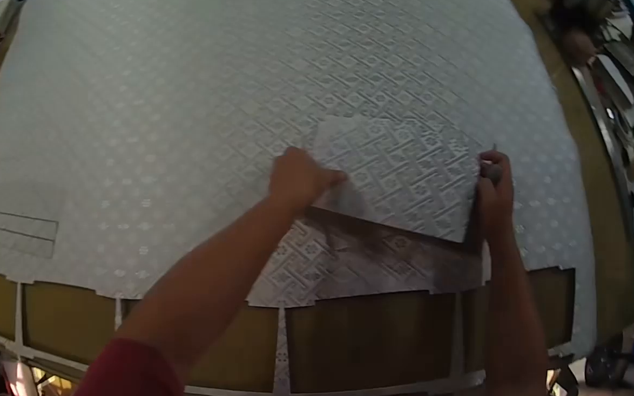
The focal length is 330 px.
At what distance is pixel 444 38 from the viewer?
1.986 ft

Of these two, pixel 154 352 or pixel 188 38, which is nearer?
pixel 154 352

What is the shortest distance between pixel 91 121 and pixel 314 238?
0.516m

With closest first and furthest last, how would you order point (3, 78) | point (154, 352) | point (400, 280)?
point (154, 352) < point (400, 280) < point (3, 78)

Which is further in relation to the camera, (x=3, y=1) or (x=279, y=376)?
(x=3, y=1)

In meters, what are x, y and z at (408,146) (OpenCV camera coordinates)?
(0.145, -0.077, 0.501)

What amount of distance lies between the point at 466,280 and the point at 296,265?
27.7 centimetres

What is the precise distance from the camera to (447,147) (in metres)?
0.491

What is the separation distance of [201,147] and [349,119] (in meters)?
0.259

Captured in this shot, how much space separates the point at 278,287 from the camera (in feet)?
1.596

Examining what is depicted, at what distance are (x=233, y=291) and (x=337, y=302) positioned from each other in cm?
20.9

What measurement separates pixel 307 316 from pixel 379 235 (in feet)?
0.537

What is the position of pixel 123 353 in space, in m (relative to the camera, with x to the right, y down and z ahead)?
(-0.143, 0.128, 0.206)

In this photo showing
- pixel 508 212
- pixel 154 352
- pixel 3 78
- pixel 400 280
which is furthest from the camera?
pixel 3 78

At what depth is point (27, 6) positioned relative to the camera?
2.193ft

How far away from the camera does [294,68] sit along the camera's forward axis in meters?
0.579

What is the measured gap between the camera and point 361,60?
0.586m

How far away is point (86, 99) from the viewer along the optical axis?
57.9 cm

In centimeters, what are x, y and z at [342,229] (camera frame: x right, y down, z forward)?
(4.0, 4.9, 50.9)

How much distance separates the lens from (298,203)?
0.397m

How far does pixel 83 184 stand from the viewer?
0.529m

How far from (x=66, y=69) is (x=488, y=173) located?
3.082 feet

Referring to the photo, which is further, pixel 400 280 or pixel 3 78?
pixel 3 78
